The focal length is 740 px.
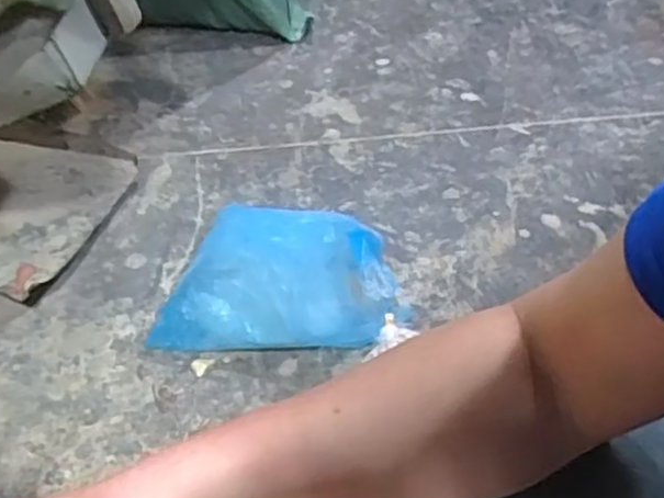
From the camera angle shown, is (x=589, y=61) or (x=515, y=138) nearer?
(x=515, y=138)

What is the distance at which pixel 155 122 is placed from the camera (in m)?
1.168

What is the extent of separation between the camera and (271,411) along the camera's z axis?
359 millimetres

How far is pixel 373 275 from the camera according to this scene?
0.786m

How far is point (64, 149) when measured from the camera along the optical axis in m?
1.046

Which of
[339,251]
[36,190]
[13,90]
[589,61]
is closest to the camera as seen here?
[13,90]

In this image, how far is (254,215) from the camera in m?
0.867

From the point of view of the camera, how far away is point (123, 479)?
1.099 feet

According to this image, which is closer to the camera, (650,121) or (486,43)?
(650,121)

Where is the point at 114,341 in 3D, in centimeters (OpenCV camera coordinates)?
(-25.7, 11.0, 87.5)

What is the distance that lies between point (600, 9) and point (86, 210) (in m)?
0.933

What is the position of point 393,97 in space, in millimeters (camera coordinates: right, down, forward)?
(97, -241, 1178)

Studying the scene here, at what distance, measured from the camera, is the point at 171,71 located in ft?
4.146

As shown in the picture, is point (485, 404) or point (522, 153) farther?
point (522, 153)

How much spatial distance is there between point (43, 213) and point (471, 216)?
0.567 metres

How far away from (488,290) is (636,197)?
25.8 centimetres

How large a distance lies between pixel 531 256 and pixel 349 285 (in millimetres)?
267

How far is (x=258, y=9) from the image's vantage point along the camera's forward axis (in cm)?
125.4

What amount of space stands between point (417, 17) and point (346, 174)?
1.450 feet

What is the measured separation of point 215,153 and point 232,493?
81.2cm

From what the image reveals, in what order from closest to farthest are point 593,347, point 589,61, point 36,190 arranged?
point 593,347 → point 36,190 → point 589,61

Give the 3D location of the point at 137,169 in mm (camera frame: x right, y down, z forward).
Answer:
(-282, -116, 1073)

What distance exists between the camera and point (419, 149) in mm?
1085
